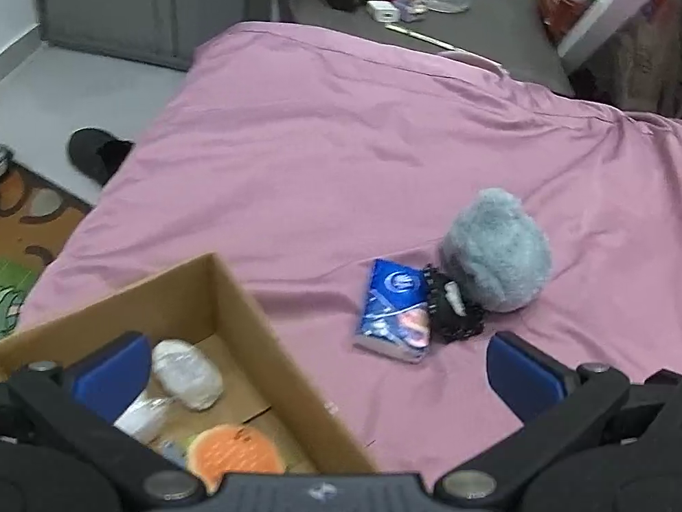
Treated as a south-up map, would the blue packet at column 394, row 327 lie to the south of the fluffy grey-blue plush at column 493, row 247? no
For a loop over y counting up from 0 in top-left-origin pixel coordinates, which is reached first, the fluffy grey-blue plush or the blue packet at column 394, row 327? the fluffy grey-blue plush
